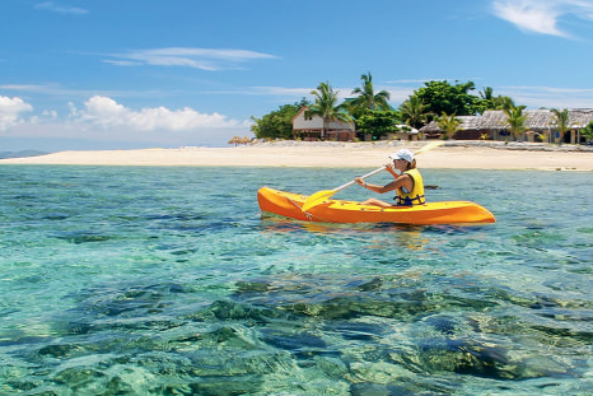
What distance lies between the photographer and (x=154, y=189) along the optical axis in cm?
2467

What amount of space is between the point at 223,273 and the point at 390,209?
15.4 ft

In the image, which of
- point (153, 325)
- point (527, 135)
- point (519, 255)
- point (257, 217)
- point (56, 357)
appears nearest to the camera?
point (56, 357)

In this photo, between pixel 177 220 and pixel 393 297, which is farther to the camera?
pixel 177 220

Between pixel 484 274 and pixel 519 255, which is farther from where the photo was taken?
pixel 519 255

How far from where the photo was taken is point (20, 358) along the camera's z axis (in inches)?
190

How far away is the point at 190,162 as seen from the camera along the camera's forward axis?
4993 cm

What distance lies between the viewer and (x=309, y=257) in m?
9.06

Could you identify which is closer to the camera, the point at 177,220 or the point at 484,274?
the point at 484,274

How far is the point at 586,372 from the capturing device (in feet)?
13.5

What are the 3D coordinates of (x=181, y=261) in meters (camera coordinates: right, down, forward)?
(-1.61, 0.92, 8.99)

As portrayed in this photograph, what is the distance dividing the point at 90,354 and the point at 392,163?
789 centimetres

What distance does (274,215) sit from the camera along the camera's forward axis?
13646 millimetres

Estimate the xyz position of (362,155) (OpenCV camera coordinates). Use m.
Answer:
(5.07, -3.13, 47.24)

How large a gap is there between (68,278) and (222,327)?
3.33m

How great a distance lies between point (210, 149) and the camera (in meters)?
61.7

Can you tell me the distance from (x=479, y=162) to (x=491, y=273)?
121 ft

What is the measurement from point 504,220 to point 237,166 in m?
31.6

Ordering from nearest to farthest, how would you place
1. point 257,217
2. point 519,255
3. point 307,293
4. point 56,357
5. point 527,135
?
point 56,357
point 307,293
point 519,255
point 257,217
point 527,135

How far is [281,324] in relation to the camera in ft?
18.5

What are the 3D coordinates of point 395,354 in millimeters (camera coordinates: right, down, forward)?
(760, 1204, 4634)

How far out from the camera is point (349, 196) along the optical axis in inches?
882
